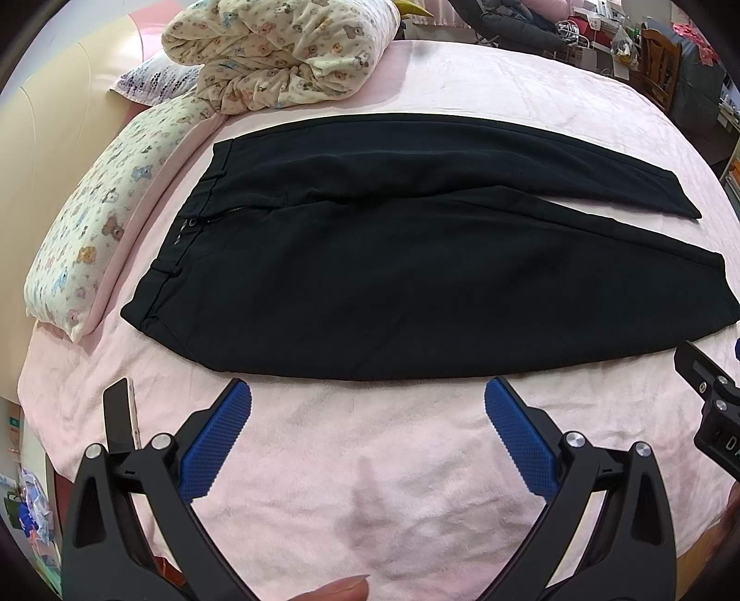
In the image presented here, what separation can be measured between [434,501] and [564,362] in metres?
0.156

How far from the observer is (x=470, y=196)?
0.950 ft

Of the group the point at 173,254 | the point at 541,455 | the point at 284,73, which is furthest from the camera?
the point at 284,73

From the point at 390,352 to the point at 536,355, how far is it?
124mm

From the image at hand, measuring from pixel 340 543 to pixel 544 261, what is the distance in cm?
31.4

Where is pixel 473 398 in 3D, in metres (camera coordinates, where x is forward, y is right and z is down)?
(0.202, 0.082, 0.075)

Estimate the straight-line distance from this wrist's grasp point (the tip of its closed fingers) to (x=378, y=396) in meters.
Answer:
0.091

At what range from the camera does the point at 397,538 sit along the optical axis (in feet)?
0.511

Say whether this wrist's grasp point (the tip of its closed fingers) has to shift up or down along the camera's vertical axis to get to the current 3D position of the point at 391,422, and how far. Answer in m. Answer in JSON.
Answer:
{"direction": "down", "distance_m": 0.057}

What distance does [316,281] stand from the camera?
0.263 metres

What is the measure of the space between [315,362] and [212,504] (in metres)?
0.171

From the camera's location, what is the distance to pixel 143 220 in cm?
37.6

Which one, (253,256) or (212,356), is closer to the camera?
(212,356)

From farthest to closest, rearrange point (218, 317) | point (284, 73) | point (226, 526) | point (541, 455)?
1. point (284, 73)
2. point (218, 317)
3. point (226, 526)
4. point (541, 455)

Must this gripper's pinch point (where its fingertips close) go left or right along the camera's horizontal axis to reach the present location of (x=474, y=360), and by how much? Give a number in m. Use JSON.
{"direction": "right", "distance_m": 0.084}

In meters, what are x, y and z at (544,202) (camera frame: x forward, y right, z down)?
(0.275, 0.210, -0.119)

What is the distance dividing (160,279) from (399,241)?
29.2cm

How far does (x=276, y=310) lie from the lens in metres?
0.251

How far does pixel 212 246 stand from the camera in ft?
1.010

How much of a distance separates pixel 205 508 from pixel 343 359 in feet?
0.653

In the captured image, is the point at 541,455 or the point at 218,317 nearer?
the point at 541,455

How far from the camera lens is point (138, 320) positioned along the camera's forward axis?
0.851 feet

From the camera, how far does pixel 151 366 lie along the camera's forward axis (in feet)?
0.824

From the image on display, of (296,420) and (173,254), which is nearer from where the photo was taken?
(296,420)

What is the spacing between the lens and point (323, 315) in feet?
0.805

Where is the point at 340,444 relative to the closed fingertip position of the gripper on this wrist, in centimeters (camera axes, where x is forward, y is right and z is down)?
(6.7, -2.1, 7.5)

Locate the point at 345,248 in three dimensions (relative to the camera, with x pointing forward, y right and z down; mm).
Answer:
(279, -23, -53)
